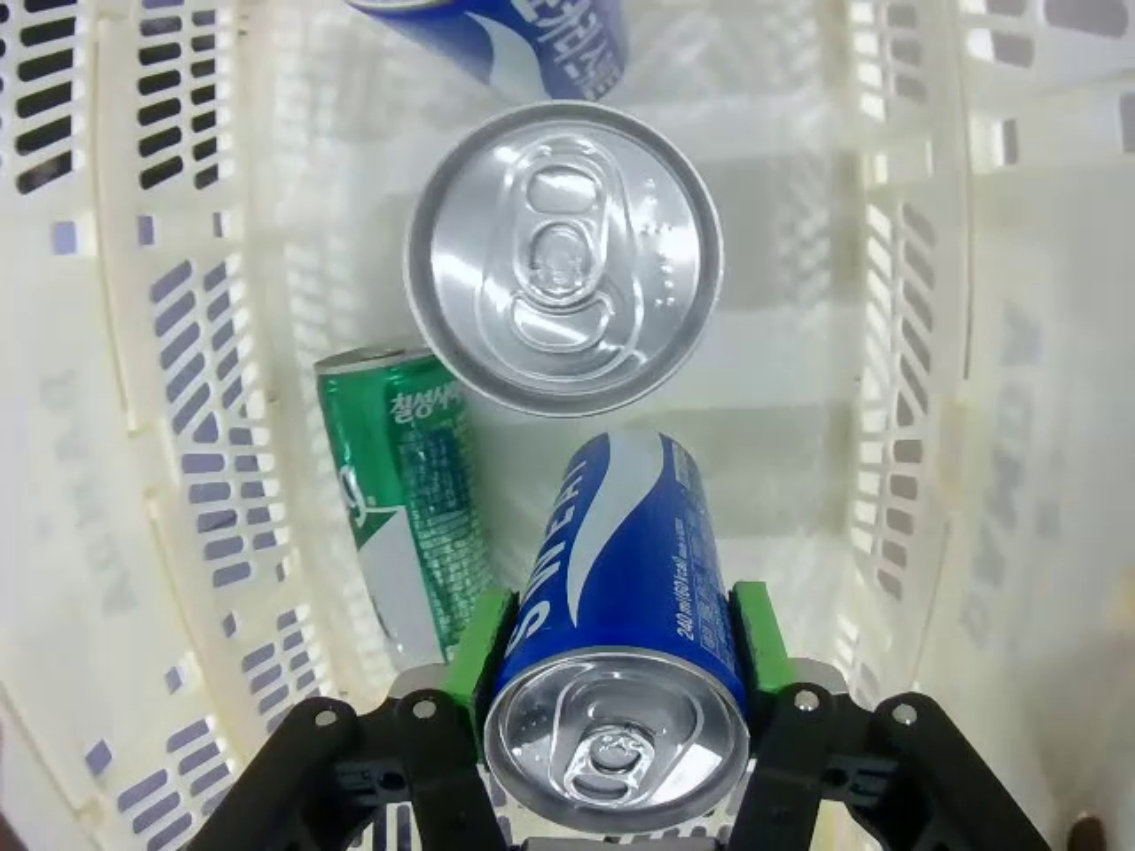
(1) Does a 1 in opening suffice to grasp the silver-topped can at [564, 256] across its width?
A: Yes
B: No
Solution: B: No
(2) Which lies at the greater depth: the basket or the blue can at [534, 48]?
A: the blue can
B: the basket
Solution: B: the basket
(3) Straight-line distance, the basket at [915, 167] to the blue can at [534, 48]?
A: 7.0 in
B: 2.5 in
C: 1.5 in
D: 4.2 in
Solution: D: 4.2 in
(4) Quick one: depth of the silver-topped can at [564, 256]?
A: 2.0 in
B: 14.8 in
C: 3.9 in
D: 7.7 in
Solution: C: 3.9 in
